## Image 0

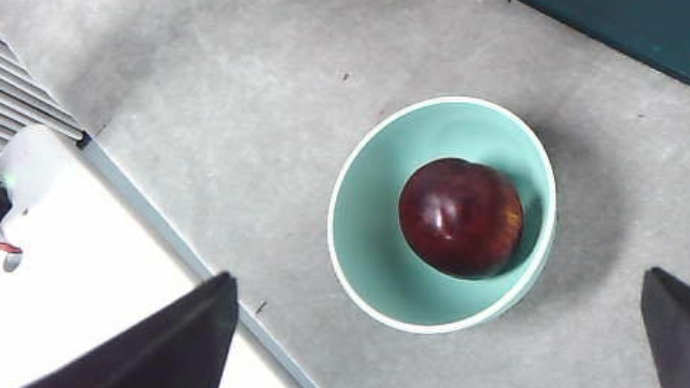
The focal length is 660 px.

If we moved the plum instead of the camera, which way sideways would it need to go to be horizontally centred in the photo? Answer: Left.
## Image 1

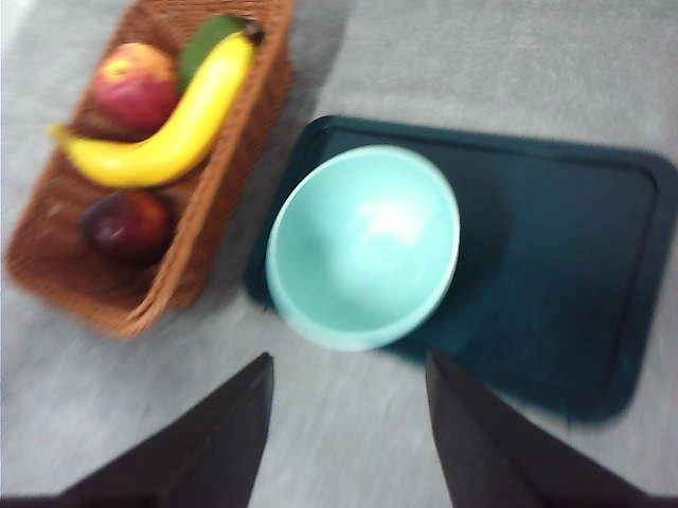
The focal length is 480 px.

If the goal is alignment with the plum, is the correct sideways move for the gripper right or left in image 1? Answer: Left.
